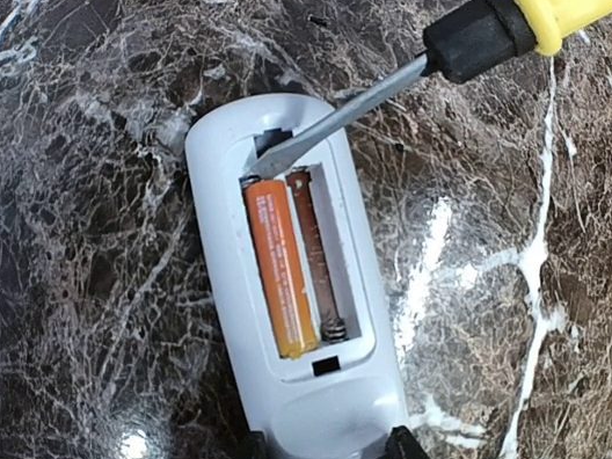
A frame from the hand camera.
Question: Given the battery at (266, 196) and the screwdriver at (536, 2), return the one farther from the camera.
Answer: The battery lies farther out.

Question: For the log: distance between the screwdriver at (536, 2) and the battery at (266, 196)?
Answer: My estimate is 7.2 cm.

